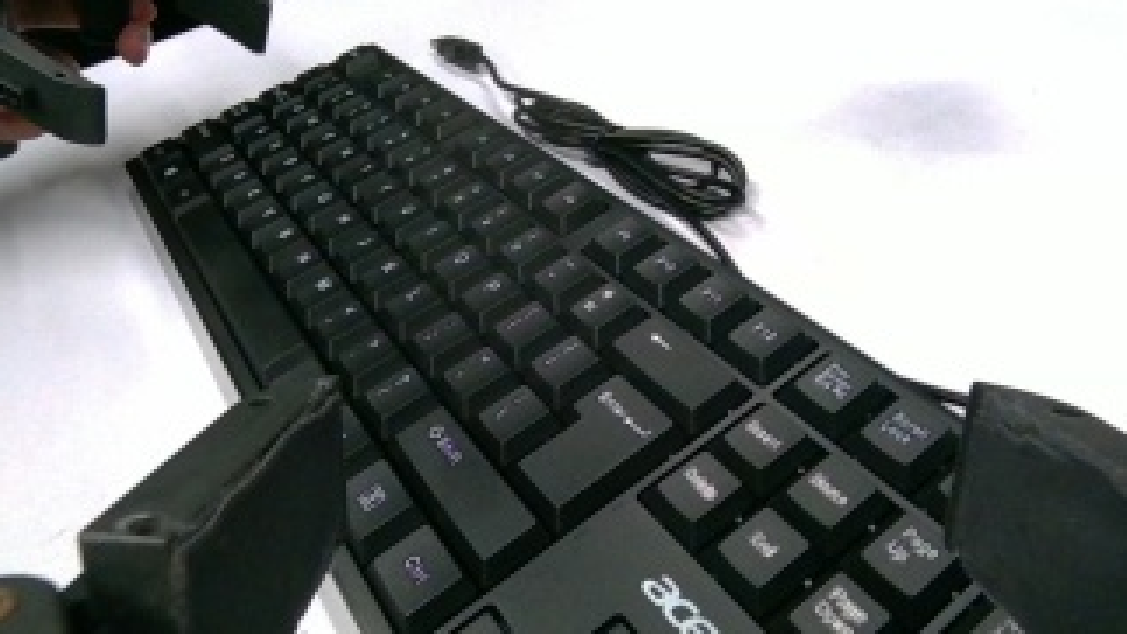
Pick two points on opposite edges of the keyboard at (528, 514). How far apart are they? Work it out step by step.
Real size ≈ 12.8 cm
Edge pixels: (350, 604), (856, 349)
Apparent size = √((856 - 350)² + (604 - 349)²) = 567 px
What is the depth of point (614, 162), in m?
0.283
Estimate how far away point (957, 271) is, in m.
0.217
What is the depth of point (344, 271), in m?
0.247
